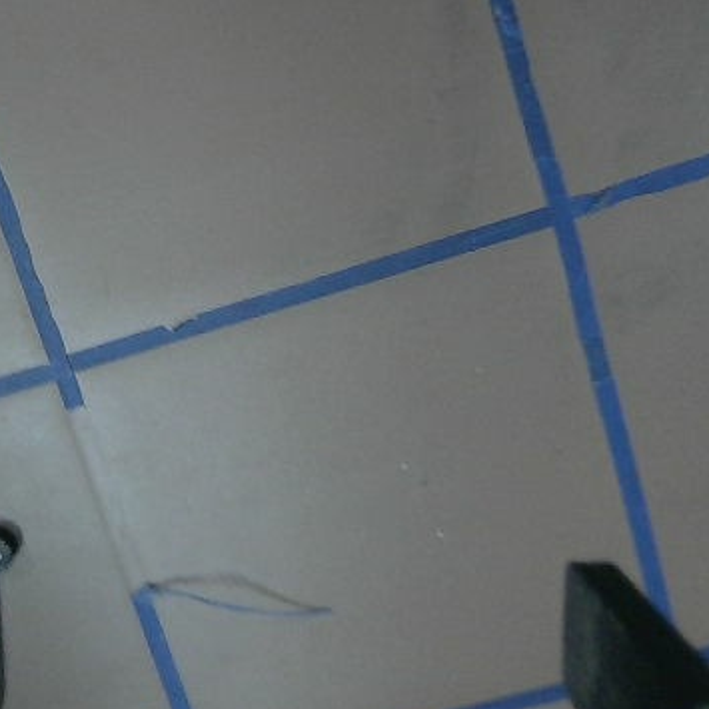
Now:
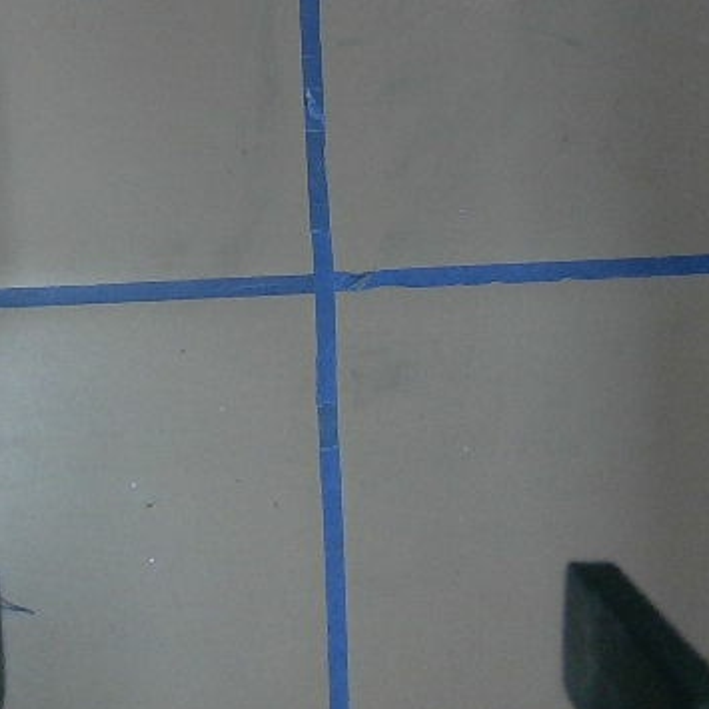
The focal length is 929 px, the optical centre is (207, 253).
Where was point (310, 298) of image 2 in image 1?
[548, 232]
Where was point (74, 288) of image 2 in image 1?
[292, 287]
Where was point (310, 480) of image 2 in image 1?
[589, 418]
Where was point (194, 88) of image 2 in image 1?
[368, 41]
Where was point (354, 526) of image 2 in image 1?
[646, 453]
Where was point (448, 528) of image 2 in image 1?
out of view
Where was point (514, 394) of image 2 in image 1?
out of view
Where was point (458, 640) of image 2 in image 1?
out of view
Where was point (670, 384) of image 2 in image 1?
out of view
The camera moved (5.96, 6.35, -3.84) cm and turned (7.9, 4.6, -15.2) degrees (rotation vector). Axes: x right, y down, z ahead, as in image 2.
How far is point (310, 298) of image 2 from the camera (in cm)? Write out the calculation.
Match in image 1: (548, 232)
Lens distortion: small
Corrected for the turn = (548, 232) rotated by (-7.9, -4.6, 15.2) degrees = (447, 438)
Shift in y = 438 - 298 = 140 px
Pixels from centre = 438 - 253 = 185 px
Depth = (focal length · move down - pixels from centre · move ahead) / shift = (929 · 6.35 - 185 · (-3.84)) / 140 = (5899.15 - (-710.4)) / 140 = 6609.55 / 140 = 47.2 cm
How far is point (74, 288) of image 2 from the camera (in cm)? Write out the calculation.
Match in image 1: (292, 287)
Lens distortion: small
Corrected for the turn = (292, 287) rotated by (-7.9, -4.6, 15.2) degrees = (190, 427)
Shift in y = 427 - 288 = 139 px
Pixels from centre = 427 - 253 = 174 px
Depth = (focal length · move down - pixels from centre · move ahead) / shift = (929 · 6.35 - 174 · (-3.84)) / 139 = (5899.15 - (-668.16)) / 139 = 6567.31 / 139 = 47.2 cm
